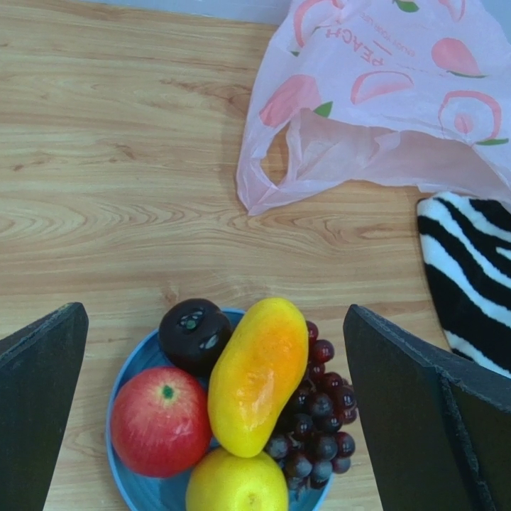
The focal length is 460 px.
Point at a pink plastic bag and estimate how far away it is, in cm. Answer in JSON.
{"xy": [414, 103], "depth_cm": 51.3}
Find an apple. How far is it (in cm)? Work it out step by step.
Location: (158, 416)
Edges: (152, 367), (167, 477)
Size in the image = √((167 − 152)² + (477 − 367)²) = 111 px
True size ≈ 7.9 cm
Distance = focal length × true size ÷ size in the image = 460 × 7.9 ÷ 111 = 32.7 cm
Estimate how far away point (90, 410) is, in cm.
38.9
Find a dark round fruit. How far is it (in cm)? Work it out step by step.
Location: (196, 328)
Edges: (175, 365), (210, 301)
Size in the image = √((210 − 175)² + (365 − 301)²) = 73 px
True size ≈ 5.7 cm
Distance = focal length × true size ÷ size in the image = 460 × 5.7 ÷ 73 = 35.9 cm
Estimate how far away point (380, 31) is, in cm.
54.4
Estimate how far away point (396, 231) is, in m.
0.56
